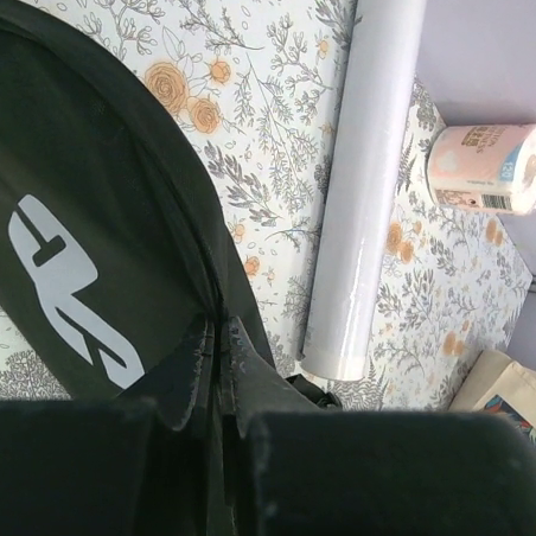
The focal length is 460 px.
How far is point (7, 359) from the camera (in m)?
0.312
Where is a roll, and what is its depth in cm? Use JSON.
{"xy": [485, 167], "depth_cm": 54.4}
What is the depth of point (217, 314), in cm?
14.2
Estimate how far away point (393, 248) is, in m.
0.584
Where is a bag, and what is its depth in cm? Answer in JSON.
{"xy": [58, 177], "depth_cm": 17.2}
